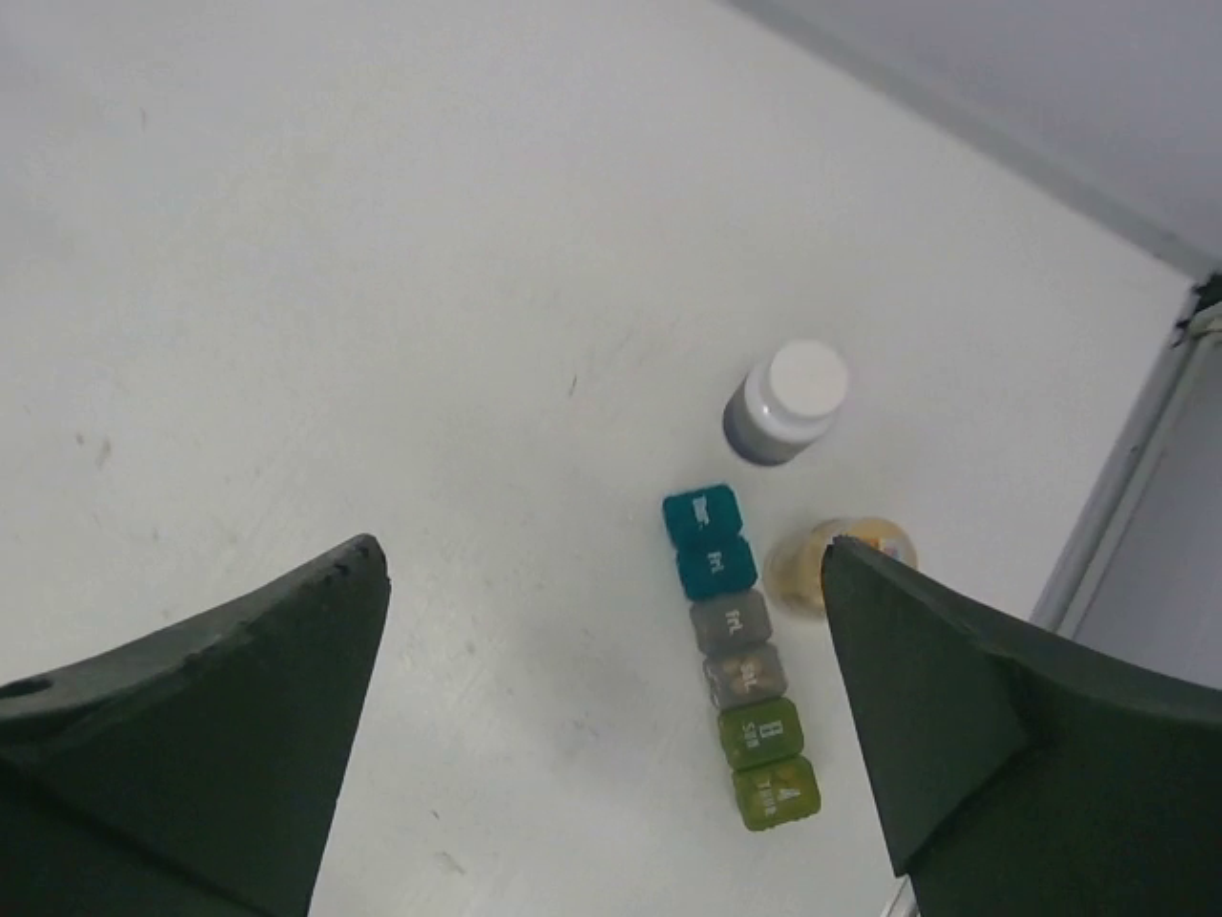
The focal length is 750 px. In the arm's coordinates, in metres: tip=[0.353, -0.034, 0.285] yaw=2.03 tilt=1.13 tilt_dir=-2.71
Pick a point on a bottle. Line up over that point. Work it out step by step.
Bottle: pixel (795, 562)
Going straight down, the gripper lands at: (583, 615)
Error right in the image ≈ 0.104 m
Error up in the image ≈ 0.023 m
Image right, in the arm's axes = (cos(yaw), sin(yaw)) = (cos(2.03), sin(2.03)) = (-0.443, 0.896)
Image up, in the arm's axes = (-sin(yaw), cos(yaw)) = (-0.896, -0.443)
Move = error right × image right + error up × image up = 0.104 × (-0.443, 0.896) + 0.023 × (-0.896, -0.443) = (-0.067, 0.083) m
Goal = tip + move = (0.353, -0.034) + (-0.067, 0.083) = (0.286, 0.049) m
Length of the move = √((-0.067)² + 0.083²) = 0.107 m
Already lined up (within 0.02 m)? 0.107 ≥ 0.02, so no
